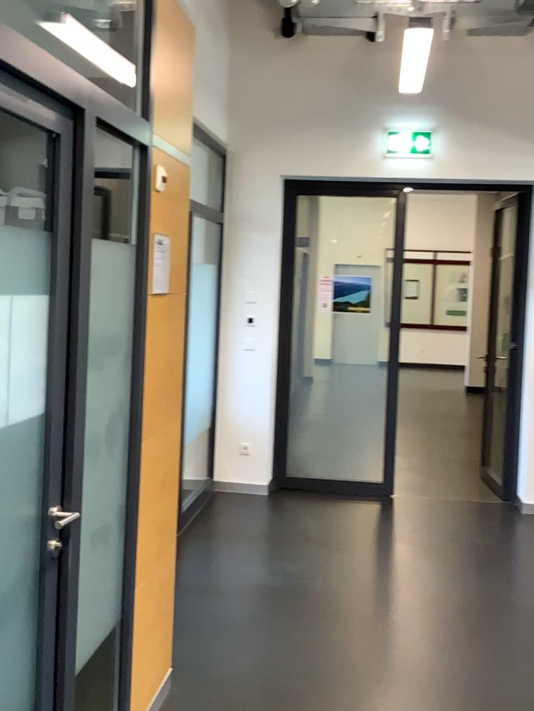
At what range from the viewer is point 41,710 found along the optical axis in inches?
91.7

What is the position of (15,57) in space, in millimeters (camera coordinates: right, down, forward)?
(-520, -617, 1829)

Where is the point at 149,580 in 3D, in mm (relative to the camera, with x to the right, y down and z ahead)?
(-400, 767, 3113)

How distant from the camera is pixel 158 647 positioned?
127 inches

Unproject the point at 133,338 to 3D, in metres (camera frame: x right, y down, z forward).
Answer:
(-0.42, -0.06, 2.84)

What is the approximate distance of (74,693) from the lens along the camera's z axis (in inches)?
108

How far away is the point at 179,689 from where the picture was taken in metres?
3.57

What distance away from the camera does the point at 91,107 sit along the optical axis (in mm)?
2318

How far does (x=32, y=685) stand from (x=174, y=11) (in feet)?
7.20

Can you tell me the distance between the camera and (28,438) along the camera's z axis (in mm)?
2151

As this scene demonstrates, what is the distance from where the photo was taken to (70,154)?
7.36 feet

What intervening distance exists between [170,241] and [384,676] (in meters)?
2.01

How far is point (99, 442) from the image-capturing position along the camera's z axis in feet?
8.91

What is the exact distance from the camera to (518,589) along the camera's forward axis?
15.9 ft
